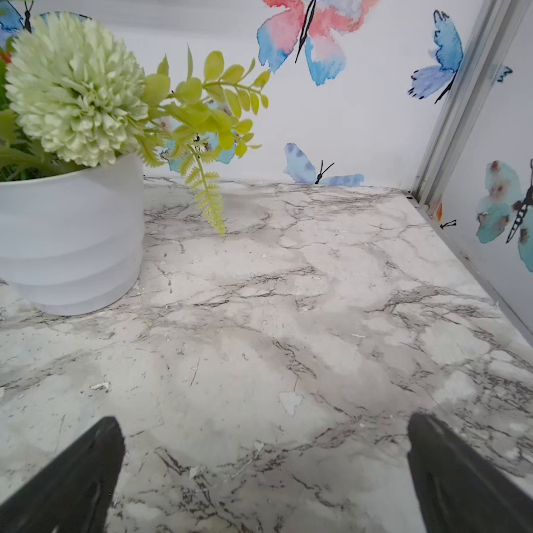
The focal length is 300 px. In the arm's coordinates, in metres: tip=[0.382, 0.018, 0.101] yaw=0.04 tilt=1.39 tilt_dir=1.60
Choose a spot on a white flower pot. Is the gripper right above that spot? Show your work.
White flower pot: at (54, 232)
Spot straight below the gripper: (246, 528)
Offset right in the image ~ -0.123 m
Offset up in the image ~ 0.104 m
Image right, in the arm's axes = (cos(yaw), sin(yaw)) = (cos(0.04), sin(0.04)) = (0.999, 0.040)
Image up, in the arm's axes = (-sin(yaw), cos(yaw)) = (-0.040, 0.999)
Move = offset right * image right + offset up * image up = -0.123 * (0.999, 0.040) + 0.104 * (-0.040, 0.999) = (-0.127, 0.099) m
Goal = tip + move = (0.382, 0.018) + (-0.127, 0.099) = (0.255, 0.117) m
Length of the move = sqrt((-0.127)**2 + 0.099**2) = 0.161 m
Lined up (within 0.02 m)? 0.161 >= 0.02, so no
